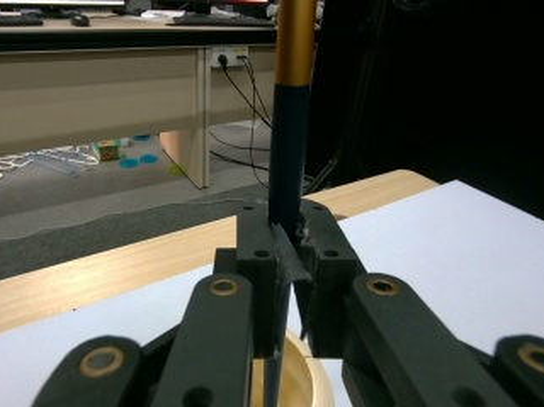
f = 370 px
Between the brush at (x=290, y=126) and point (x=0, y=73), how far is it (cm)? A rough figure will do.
around 146 cm

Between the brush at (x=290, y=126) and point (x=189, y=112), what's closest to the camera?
the brush at (x=290, y=126)

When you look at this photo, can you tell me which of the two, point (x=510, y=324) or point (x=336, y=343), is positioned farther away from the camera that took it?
point (x=510, y=324)

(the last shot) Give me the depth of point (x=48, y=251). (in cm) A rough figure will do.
around 135 cm

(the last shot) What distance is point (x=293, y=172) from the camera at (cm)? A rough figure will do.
around 9 cm

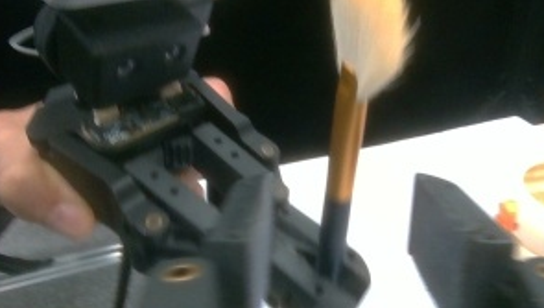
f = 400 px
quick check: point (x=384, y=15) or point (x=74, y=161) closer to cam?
point (x=384, y=15)

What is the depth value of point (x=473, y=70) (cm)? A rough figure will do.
around 114 cm

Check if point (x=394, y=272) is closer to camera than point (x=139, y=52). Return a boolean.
false

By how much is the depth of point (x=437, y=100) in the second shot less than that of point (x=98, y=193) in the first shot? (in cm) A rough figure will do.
57 cm

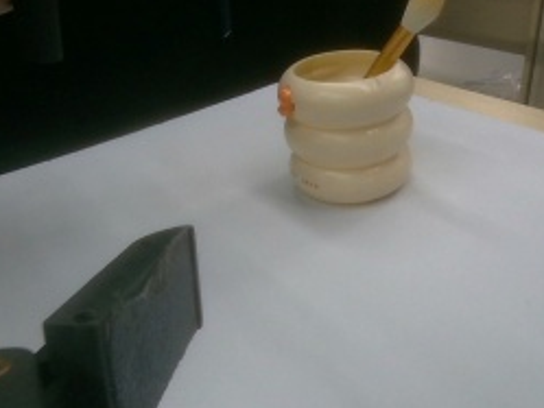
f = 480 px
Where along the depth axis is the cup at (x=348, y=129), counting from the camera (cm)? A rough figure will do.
around 34 cm

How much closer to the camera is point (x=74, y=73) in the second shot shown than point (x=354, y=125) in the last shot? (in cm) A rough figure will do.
19 cm

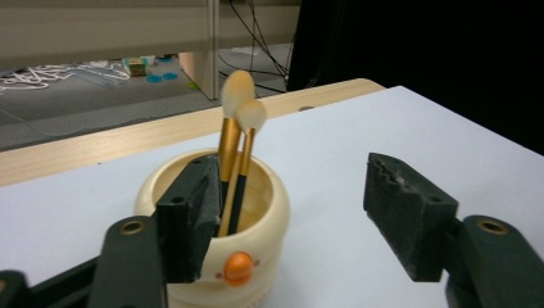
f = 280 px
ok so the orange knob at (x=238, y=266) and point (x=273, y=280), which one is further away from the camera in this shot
point (x=273, y=280)

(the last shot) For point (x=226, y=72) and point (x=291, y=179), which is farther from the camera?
point (x=226, y=72)

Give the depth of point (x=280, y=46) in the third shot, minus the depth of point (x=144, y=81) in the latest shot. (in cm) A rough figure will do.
-86 cm

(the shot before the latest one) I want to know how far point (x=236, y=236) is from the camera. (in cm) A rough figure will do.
around 36 cm

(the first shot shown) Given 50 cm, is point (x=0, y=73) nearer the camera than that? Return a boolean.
false

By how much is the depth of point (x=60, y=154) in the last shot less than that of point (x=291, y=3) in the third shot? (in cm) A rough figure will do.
69 cm

